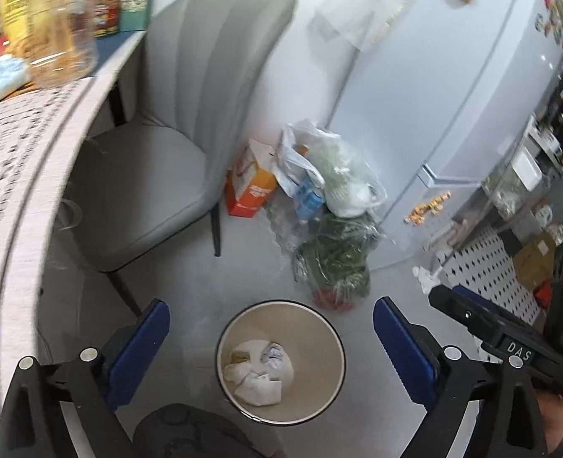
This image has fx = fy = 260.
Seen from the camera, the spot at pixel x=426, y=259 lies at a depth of 50.7 inches.
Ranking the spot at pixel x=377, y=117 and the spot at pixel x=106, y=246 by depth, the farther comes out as the spot at pixel x=377, y=117.
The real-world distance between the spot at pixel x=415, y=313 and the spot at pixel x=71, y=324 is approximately 56.5 inches.
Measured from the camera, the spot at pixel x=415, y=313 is 41.7 inches away.
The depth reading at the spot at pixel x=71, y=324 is 25.2 inches.
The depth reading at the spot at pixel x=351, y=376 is 33.0 inches.
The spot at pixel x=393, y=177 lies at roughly 30.6 inches from the camera.
